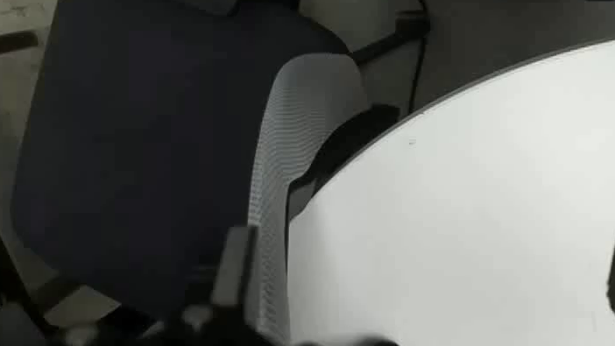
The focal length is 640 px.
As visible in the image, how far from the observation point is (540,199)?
53.6 centimetres

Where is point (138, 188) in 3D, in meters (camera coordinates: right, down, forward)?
(-0.234, 0.022, 0.893)

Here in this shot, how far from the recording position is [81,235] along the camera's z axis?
93.8cm

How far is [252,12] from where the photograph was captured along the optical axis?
813mm

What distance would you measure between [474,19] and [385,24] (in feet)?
0.598

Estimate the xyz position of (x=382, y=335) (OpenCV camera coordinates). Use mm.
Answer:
(71, 154, 610)

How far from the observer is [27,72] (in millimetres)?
1648

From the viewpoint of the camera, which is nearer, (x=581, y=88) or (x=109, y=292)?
(x=581, y=88)

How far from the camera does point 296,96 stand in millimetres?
612

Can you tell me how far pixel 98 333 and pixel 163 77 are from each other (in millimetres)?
765

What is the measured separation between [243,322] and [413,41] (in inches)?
50.31

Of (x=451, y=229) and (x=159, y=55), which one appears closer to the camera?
(x=451, y=229)

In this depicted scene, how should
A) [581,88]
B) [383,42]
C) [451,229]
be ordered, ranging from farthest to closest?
[383,42], [451,229], [581,88]

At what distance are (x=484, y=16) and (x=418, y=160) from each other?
84.1 centimetres

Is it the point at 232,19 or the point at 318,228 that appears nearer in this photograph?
the point at 318,228

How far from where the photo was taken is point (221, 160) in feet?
2.785

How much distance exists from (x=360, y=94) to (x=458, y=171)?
29.8 cm

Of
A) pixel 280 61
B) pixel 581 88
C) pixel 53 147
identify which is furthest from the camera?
pixel 53 147

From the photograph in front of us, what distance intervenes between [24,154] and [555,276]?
73.6 cm

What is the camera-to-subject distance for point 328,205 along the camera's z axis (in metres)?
0.589

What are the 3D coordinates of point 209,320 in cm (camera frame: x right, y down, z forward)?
(-1.7, 2.6, 11.3)

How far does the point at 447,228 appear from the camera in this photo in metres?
0.565

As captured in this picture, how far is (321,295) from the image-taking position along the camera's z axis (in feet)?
2.020
